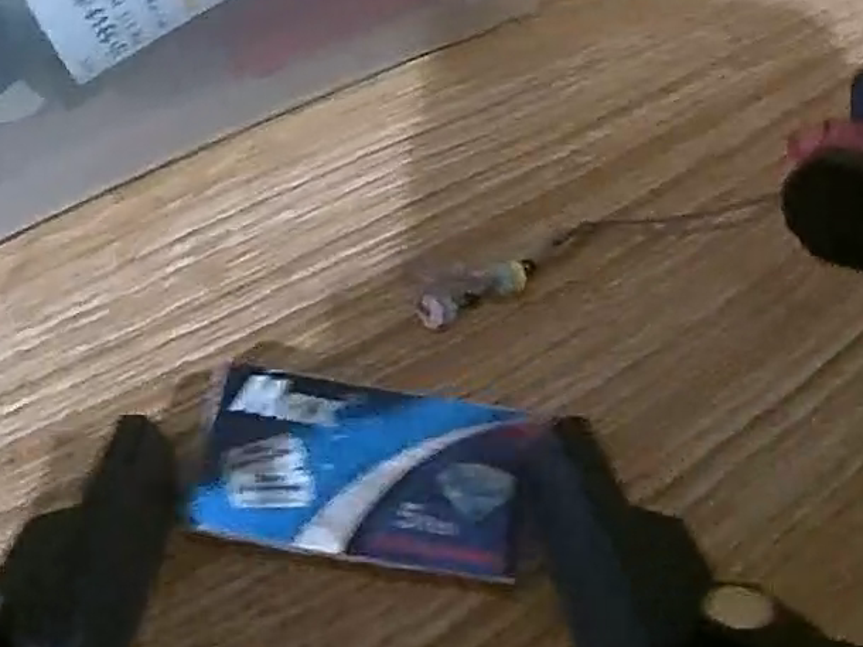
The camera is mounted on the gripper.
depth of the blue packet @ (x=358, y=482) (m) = 0.120
